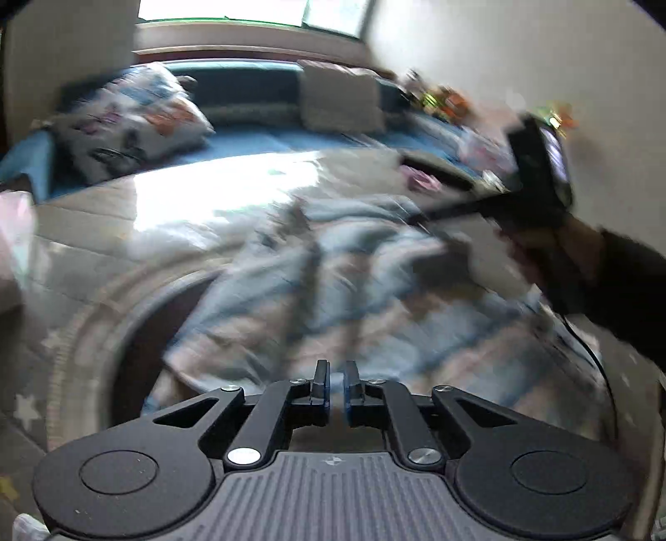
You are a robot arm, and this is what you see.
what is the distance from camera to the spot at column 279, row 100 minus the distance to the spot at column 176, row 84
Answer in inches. Approximately 20 inches
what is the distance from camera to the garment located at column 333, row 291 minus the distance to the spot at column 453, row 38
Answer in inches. Approximately -53 inches
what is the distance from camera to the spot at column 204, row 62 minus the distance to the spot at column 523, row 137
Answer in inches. Approximately 42 inches
